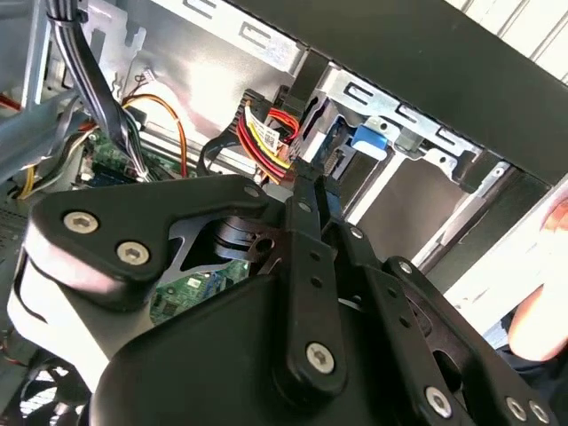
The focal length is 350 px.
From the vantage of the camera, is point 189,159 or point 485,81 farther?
point 189,159

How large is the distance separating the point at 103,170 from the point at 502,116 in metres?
0.31

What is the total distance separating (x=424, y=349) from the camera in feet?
0.26

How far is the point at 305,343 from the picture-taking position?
6.6cm

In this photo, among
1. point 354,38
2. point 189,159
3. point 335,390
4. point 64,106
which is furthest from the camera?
point 189,159

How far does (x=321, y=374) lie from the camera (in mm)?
61

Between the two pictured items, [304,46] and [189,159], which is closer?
[304,46]

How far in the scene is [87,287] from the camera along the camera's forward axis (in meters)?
0.07

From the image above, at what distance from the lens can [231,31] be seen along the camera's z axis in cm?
13.1

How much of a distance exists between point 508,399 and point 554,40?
0.33 metres

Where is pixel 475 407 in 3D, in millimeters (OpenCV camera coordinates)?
(46, 47, 83)

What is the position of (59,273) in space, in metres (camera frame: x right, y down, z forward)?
(-0.043, 0.012, 0.068)

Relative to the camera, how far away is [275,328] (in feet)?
0.24

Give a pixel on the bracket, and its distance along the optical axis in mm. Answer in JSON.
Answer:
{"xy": [368, 139], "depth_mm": 166}

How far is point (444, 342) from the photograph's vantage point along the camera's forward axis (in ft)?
0.33

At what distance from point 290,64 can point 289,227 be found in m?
0.07

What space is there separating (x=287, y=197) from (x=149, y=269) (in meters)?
0.07

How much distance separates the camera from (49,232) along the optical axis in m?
0.07
